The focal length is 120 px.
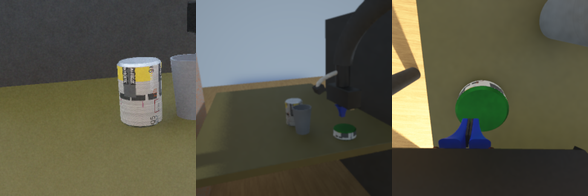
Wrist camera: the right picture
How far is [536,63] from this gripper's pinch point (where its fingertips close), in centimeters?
13.9

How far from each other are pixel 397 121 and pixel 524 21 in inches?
46.72

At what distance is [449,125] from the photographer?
22.9cm

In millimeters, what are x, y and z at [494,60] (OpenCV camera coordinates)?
(7, -57, 180)

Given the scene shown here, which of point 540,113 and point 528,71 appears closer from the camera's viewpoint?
point 528,71

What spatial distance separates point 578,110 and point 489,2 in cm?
24.2

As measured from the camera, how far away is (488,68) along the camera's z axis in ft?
0.605

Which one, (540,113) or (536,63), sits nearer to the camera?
(536,63)

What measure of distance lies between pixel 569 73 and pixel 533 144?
0.165 m

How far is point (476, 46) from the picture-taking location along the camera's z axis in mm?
169

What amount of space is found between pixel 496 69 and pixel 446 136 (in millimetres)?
173

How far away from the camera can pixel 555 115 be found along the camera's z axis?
236 mm

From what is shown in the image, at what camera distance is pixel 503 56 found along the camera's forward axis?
178 mm

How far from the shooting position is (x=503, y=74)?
19.1cm

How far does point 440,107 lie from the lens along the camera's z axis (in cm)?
21.0

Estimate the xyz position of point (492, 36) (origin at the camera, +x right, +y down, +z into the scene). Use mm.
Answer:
(3, -87, 165)

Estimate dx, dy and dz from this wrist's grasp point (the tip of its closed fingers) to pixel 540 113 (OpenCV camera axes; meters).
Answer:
(0.118, 0.002, 0.109)

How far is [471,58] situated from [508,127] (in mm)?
153

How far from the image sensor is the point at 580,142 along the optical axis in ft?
0.904

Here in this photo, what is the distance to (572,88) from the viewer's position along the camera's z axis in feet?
0.695

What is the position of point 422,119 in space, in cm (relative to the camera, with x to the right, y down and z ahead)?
(-58.2, 18.3, 95.3)

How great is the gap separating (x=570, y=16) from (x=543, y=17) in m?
0.060
